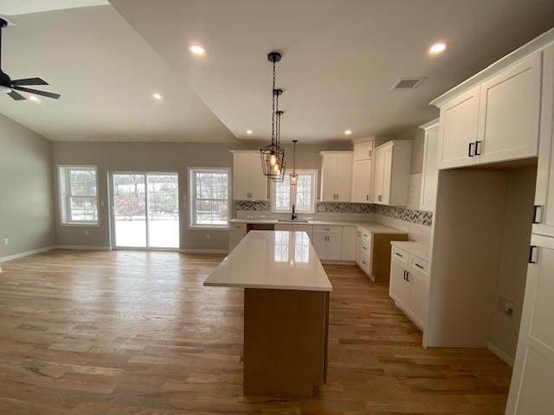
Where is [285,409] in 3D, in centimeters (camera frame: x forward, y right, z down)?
(162, 6, 141)

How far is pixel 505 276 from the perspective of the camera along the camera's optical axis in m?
2.18

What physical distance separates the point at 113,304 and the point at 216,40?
3.33 metres

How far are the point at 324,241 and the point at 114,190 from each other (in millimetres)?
5324

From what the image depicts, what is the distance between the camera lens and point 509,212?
2.16 meters

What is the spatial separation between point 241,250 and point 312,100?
201 cm

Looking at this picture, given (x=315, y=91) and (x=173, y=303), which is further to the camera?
(x=173, y=303)

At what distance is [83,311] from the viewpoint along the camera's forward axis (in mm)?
2875

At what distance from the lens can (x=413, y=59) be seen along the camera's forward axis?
6.35 feet

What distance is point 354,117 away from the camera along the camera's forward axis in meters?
3.46

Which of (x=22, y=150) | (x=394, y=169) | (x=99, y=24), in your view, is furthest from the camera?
(x=22, y=150)

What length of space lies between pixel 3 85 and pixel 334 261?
18.1 feet

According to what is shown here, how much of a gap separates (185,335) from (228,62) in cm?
271

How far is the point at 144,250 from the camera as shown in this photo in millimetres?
5887

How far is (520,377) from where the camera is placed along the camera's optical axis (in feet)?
4.45

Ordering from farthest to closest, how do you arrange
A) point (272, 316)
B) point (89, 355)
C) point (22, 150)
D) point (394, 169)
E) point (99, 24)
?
1. point (22, 150)
2. point (394, 169)
3. point (99, 24)
4. point (89, 355)
5. point (272, 316)

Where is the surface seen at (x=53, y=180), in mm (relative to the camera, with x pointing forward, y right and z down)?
(5855, -5643, -688)

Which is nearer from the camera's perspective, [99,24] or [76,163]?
[99,24]

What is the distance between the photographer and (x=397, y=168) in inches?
153

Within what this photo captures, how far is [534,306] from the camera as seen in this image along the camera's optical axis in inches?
51.1

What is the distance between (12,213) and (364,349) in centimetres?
719

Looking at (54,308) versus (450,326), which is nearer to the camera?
(450,326)

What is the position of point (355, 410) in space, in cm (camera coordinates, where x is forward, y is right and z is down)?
(164, 55, 143)
